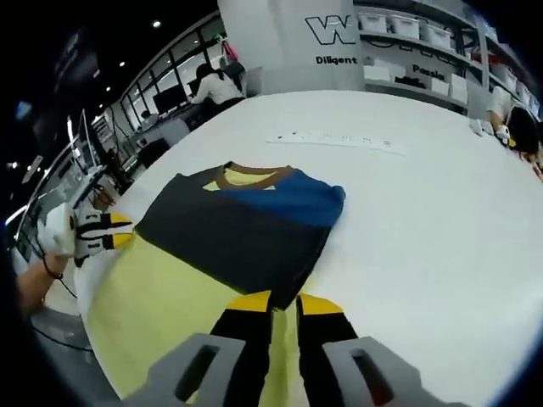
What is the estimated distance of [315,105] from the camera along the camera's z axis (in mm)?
526

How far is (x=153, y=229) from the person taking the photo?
242 mm

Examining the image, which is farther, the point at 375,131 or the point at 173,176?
the point at 173,176

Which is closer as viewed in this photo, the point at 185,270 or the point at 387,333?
the point at 387,333

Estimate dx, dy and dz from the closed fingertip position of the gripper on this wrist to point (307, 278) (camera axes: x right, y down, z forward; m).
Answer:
(0.012, 0.006, 0.030)

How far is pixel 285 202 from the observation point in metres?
0.220

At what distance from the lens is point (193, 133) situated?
61.0 cm

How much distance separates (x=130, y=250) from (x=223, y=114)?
2.340 feet

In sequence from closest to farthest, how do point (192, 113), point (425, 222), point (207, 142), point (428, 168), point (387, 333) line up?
point (387, 333)
point (425, 222)
point (428, 168)
point (207, 142)
point (192, 113)

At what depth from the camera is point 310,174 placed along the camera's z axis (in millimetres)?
262

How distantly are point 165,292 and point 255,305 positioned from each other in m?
0.156

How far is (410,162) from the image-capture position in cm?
24.1

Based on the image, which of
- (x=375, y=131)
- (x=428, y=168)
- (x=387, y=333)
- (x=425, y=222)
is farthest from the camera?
(x=375, y=131)

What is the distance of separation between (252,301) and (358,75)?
2600mm

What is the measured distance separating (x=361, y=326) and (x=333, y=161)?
0.238 metres

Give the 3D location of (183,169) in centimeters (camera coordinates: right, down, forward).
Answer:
(-24.3, -10.7, 38.4)

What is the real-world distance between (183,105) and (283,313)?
110.73 inches

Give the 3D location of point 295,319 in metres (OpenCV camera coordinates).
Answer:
(0.011, 0.090, 0.132)

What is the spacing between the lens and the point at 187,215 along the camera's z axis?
9.65 inches

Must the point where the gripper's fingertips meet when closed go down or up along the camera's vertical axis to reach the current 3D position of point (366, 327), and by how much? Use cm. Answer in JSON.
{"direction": "down", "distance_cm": 4.1}

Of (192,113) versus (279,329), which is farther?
(192,113)

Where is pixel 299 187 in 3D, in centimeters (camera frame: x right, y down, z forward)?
(2.2, -3.3, 23.7)

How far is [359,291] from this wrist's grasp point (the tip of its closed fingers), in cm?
6.0

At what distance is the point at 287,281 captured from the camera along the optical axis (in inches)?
5.96

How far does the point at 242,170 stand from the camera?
0.995ft

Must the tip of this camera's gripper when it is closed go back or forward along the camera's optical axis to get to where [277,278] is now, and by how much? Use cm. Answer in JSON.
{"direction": "forward", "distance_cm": 2.8}

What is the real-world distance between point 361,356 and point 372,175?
241 mm
